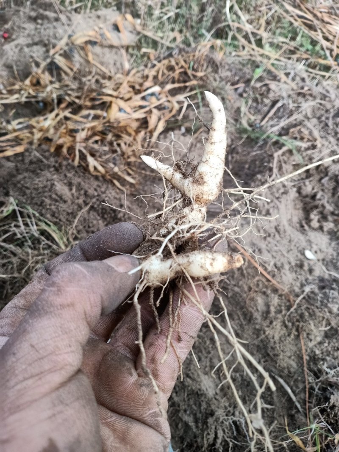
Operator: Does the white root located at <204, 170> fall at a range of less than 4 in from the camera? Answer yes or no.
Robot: no
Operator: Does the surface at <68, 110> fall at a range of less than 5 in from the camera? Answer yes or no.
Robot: no
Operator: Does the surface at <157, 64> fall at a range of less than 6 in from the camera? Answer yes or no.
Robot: no
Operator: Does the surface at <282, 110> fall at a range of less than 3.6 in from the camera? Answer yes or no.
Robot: no
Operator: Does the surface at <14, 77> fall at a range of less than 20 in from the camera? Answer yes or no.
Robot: yes
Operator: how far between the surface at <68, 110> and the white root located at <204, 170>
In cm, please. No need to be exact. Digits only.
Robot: 11
